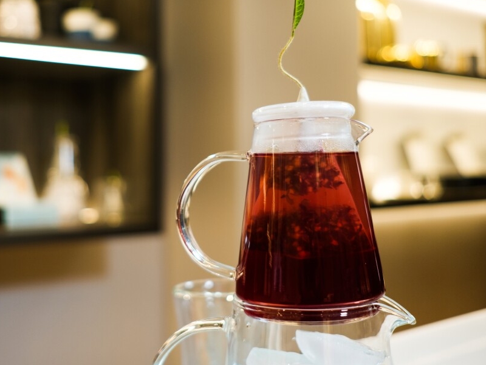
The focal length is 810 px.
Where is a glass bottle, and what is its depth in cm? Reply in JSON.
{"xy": [65, 178], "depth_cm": 151.5}
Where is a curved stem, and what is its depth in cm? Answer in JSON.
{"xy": [290, 76], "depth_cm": 49.0}
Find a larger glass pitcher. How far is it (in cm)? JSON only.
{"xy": [299, 211], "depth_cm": 47.0}
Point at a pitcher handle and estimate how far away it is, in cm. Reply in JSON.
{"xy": [184, 212], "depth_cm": 52.0}
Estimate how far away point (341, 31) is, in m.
1.639
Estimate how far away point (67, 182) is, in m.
1.503
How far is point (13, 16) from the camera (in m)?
1.382
